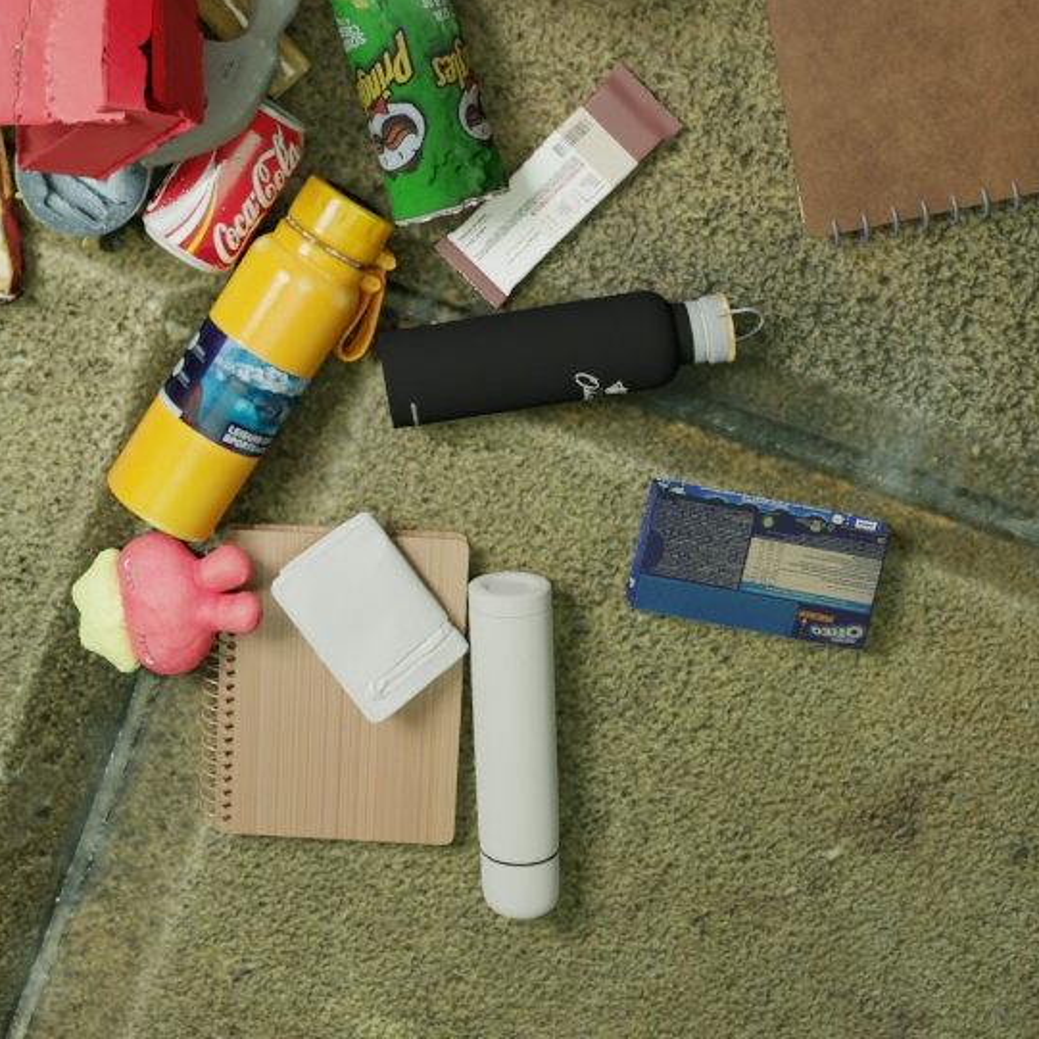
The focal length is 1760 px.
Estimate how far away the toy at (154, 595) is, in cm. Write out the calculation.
Edges: (73, 604), (262, 604)
True span parallel to the image plane ≈ 12.1 cm
Apparent span = 262 - 73 = 189 px
Distance = focal length × true span / apparent span = 1760 × 12.1 / 189 = 112.7 cm
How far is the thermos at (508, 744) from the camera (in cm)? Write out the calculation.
Edges: (508, 572), (521, 919)
True span parallel to the image plane ≈ 22.5 cm
Apparent span = √((521 - 508)² + (919 - 572)²) = 347 px
Distance = focal length × true span / apparent span = 1760 × 22.5 / 347 = 114.1 cm
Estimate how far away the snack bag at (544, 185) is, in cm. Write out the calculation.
Edges: (466, 279), (651, 93)
True span parallel to the image plane ≈ 16.1 cm
Apparent span = √((651 - 466)² + (279 - 93)²) = 262 px
Distance = focal length × true span / apparent span = 1760 × 16.1 / 262 = 108.2 cm
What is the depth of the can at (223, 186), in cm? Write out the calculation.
Edges: (277, 105), (174, 257)
True span parallel to the image plane ≈ 11.1 cm
Apparent span = √((277 - 174)² + (257 - 105)²) = 184 px
Distance = focal length × true span / apparent span = 1760 × 11.1 / 184 = 106.2 cm
